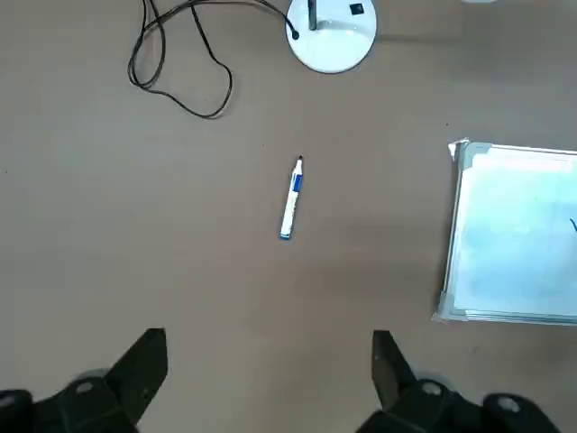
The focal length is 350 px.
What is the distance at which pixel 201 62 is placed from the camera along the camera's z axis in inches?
21.45

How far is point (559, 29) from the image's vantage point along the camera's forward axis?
0.547 m

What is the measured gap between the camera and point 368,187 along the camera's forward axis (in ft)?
1.874

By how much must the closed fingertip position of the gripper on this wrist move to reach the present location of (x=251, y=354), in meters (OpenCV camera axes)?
(-0.058, 0.177, 0.440)

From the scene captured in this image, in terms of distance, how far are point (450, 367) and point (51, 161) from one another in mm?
751

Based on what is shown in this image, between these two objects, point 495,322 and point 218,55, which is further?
point 495,322

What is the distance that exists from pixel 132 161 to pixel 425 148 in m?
0.472

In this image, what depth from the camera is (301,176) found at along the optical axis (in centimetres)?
56.2

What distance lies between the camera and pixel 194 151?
22.02 inches

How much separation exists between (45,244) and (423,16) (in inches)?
27.87

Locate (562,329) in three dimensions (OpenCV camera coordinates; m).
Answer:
(0.474, 0.189, 0.604)

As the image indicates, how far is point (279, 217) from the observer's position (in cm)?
57.3

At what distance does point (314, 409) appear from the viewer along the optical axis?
1.993 ft

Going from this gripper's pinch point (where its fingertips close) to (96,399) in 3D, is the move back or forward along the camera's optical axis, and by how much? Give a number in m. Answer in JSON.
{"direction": "back", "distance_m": 0.065}

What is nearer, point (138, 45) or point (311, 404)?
point (138, 45)

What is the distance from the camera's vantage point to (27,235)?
0.567 meters

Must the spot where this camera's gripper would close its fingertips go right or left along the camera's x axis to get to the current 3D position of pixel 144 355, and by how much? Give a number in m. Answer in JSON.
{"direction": "left", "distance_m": 0.042}

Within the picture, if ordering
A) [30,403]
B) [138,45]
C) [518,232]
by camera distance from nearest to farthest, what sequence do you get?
1. [30,403]
2. [138,45]
3. [518,232]

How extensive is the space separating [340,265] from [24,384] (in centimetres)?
57.3

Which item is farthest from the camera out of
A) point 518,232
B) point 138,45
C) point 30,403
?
point 518,232

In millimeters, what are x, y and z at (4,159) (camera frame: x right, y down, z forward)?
(-455, -99, 554)

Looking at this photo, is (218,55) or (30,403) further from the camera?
(218,55)

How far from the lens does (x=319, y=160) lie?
1.853ft

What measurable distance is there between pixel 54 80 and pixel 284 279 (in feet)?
1.577

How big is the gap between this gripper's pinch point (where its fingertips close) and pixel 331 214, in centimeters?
43.0

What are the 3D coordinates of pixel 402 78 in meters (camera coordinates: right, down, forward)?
(0.179, -0.228, 0.553)

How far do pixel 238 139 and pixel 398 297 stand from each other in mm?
373
